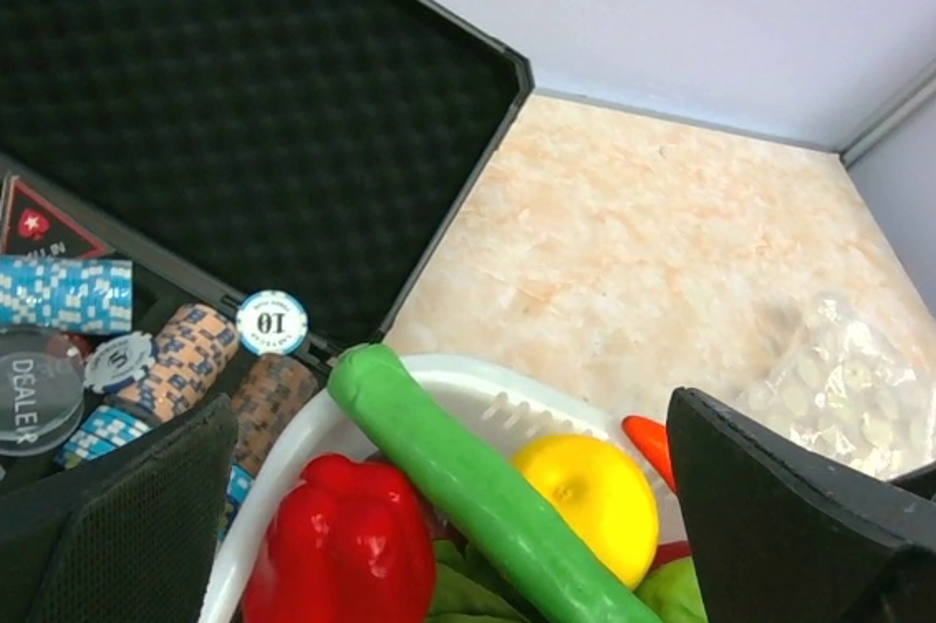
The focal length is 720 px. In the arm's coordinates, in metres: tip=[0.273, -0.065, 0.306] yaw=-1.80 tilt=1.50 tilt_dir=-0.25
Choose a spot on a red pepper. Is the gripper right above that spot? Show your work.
Red pepper: pixel (338, 590)
Where the gripper would land: (315, 572)
Offset right in the image ≈ 0.009 m
Offset up in the image ≈ -0.004 m
Image right, in the arm's axes = (cos(yaw), sin(yaw)) = (cos(-1.80), sin(-1.80)) = (-0.227, -0.974)
Image up, in the arm's axes = (-sin(yaw), cos(yaw)) = (0.974, -0.227)
Move = offset right × image right + offset up × image up = 0.009 × (-0.227, -0.974) + (-0.004) × (0.974, -0.227) = (-0.006, -0.008) m
Target = tip + move = (0.273, -0.065) + (-0.006, -0.008) = (0.267, -0.073) m
Length of the move = √((-0.006)² + (-0.008)²) = 0.010 m
Lined up (within 0.02 m)? 0.010 < 0.02, so yes
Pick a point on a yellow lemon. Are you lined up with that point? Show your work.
Yellow lemon: pixel (577, 469)
Where the gripper would land: (315, 572)
Offset right in the image ≈ 0.103 m
Offset up in the image ≈ 0.053 m
Image right, in the arm's axes = (cos(yaw), sin(yaw)) = (cos(-1.80), sin(-1.80)) = (-0.227, -0.974)
Image up, in the arm's axes = (-sin(yaw), cos(yaw)) = (0.974, -0.227)
Move = offset right × image right + offset up × image up = 0.103 × (-0.227, -0.974) + 0.053 × (0.974, -0.227) = (0.028, -0.112) m
Target = tip + move = (0.273, -0.065) + (0.028, -0.112) = (0.301, -0.177) m
Length of the move = √(0.028² + (-0.112)²) = 0.115 m
Lined up (within 0.02 m)? 0.115 ≥ 0.02, so no
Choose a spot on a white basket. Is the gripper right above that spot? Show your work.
White basket: pixel (499, 403)
Where the gripper would land: (315, 572)
Offset right in the image ≈ 0.081 m
Offset up in the image ≈ 0.093 m
Image right, in the arm's axes = (cos(yaw), sin(yaw)) = (cos(-1.80), sin(-1.80)) = (-0.227, -0.974)
Image up, in the arm's axes = (-sin(yaw), cos(yaw)) = (0.974, -0.227)
Move = offset right × image right + offset up × image up = 0.081 × (-0.227, -0.974) + 0.093 × (0.974, -0.227) = (0.072, -0.100) m
Target = tip + move = (0.273, -0.065) + (0.072, -0.100) = (0.345, -0.165) m
Length of the move = √(0.072² + (-0.100)²) = 0.123 m
Lined up (within 0.02 m)? 0.123 ≥ 0.02, so no
